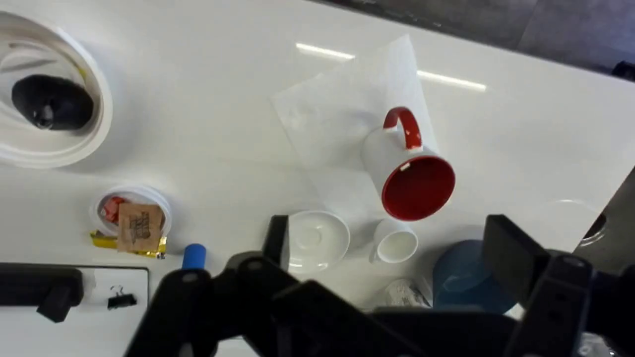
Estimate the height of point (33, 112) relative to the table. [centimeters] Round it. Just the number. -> 7
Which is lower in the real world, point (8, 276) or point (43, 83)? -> point (8, 276)
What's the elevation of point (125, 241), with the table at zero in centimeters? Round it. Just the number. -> 4
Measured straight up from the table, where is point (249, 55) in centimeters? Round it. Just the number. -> 0
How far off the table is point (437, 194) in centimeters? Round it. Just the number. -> 9
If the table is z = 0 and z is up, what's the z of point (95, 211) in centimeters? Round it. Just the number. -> 2
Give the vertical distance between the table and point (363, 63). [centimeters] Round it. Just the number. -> 0
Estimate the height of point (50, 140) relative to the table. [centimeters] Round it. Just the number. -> 3
